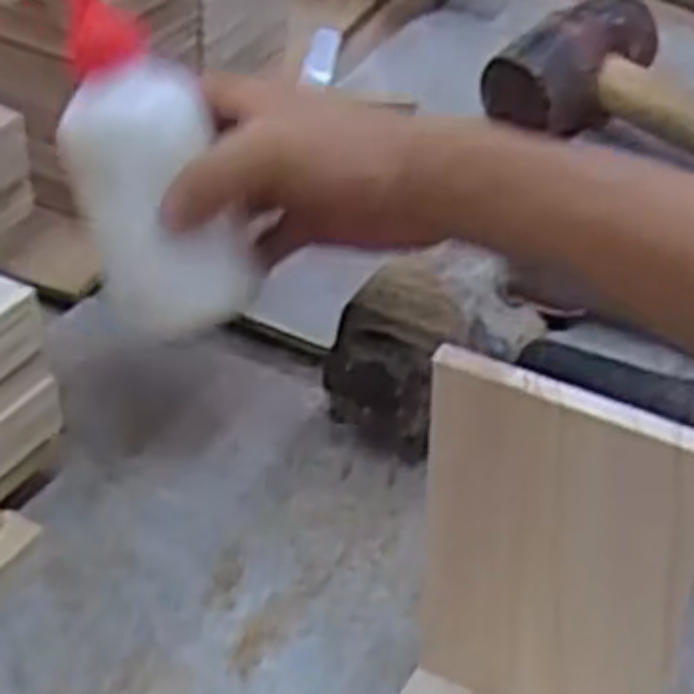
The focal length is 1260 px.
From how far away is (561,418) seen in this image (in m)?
0.361

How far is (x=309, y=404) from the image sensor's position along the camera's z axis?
1.948ft

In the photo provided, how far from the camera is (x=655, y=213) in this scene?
435 mm

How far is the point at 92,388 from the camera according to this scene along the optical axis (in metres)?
0.604

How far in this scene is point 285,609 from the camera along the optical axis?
0.502m

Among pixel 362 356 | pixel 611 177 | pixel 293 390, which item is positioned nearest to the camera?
pixel 611 177

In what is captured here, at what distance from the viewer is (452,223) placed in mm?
482

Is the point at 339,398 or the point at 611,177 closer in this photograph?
the point at 611,177

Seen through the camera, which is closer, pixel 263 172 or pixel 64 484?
pixel 263 172

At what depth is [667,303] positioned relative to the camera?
0.445m

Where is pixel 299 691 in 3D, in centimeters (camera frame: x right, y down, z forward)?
(-1.8, 13.1, 47.0)

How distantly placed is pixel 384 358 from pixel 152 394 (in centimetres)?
13.6

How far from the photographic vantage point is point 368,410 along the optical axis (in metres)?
0.548

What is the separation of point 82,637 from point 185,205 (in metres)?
0.173

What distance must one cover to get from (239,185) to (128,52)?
0.249 ft

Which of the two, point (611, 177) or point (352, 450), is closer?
point (611, 177)

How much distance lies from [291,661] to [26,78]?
33.6cm

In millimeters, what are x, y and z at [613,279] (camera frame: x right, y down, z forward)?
(96, -24, 452)

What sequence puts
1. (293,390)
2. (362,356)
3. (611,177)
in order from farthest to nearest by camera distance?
1. (293,390)
2. (362,356)
3. (611,177)

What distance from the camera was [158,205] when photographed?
0.490 meters

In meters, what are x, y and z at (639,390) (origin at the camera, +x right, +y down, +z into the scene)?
(0.125, 0.019, 0.535)

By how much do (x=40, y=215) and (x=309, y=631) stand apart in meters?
0.292

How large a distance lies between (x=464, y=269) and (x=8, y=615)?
0.242 m
